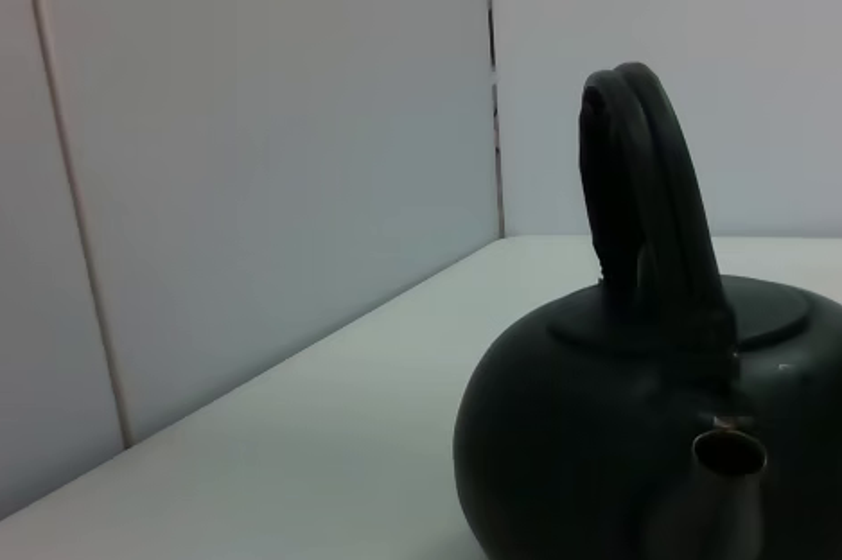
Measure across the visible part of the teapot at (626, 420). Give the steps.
Physical size: about 11.3 cm
Endpoints: (481, 545), (782, 286)
Size in pixels = sqrt((782 - 481)^2 + (545 - 286)^2) = 397 px
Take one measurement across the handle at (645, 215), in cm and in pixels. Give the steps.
Physical size: about 8.3 cm
Endpoints: (606, 72), (688, 373)
Size in pixels = sqrt((688 - 606)^2 + (373 - 72)^2) = 312 px
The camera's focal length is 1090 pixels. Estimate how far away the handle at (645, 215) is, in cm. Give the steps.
Distance from the camera = focal length * physical size / size in pixels = 1090 * 8.3 / 312 = 29.0 cm
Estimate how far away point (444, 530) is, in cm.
39.1
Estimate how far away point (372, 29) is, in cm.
62.4
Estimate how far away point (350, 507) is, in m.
0.418
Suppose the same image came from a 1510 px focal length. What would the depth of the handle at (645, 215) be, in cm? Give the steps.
Distance from the camera = focal length * physical size / size in pixels = 1510 * 8.3 / 312 = 40.2 cm
